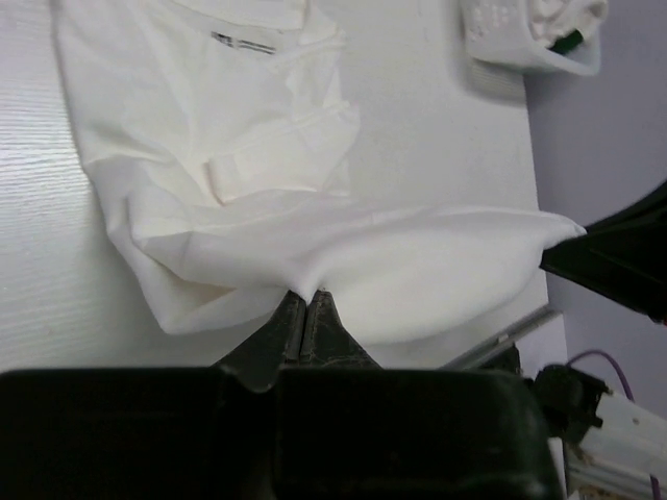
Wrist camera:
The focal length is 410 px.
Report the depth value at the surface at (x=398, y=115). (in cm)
49.6 cm from the camera.
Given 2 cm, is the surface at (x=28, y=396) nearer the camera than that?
no
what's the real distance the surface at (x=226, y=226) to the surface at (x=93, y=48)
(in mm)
~158 mm
